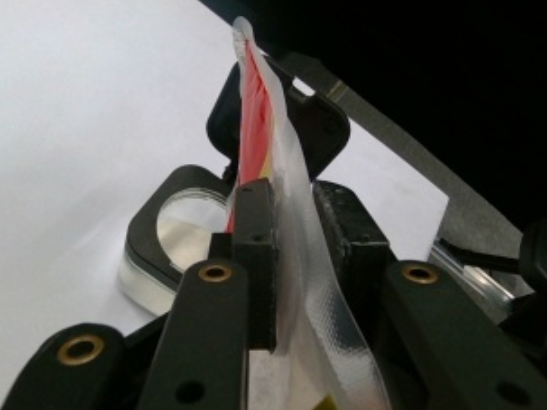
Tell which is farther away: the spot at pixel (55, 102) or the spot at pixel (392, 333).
the spot at pixel (55, 102)
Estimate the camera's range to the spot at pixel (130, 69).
363mm
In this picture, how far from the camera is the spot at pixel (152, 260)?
206mm
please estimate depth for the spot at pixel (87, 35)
360mm
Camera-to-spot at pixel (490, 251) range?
1455mm
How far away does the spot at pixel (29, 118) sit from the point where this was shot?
299mm
